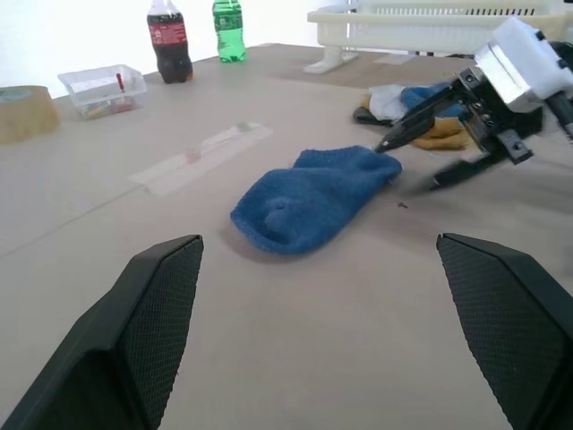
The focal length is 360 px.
need distance the point at [99, 267] to the point at [33, 259]
Use centimeters. 5.5 centimeters
Could you check if the point at [40, 307] is closer to the camera than 40 centimeters? yes
The point at [33, 259] vs the point at [325, 305]: is the first one farther from the camera? yes
What's the camera depth reading for the point at [99, 267], in centimeters? 23.3 centimeters
